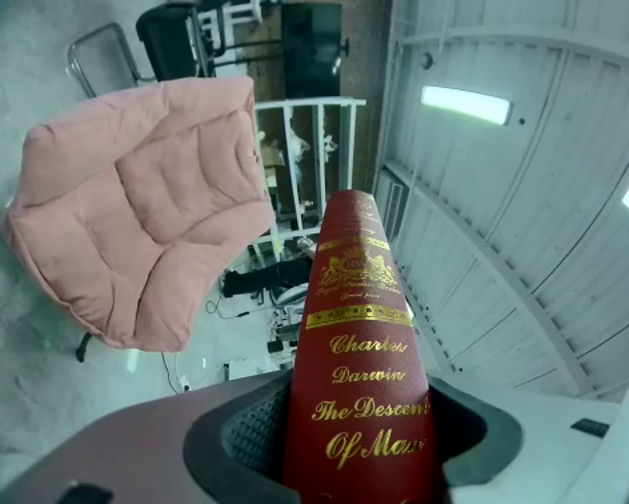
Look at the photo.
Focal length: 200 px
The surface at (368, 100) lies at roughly 268 centimeters from the camera.
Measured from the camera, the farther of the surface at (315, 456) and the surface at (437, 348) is the surface at (437, 348).
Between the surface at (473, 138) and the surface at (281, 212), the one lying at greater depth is the surface at (281, 212).
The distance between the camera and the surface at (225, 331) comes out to 201 centimeters.
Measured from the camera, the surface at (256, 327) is 304 centimeters away.
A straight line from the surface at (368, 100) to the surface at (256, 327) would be 391 centimeters long.
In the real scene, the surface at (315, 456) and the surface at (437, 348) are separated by 354 centimeters, point to point.
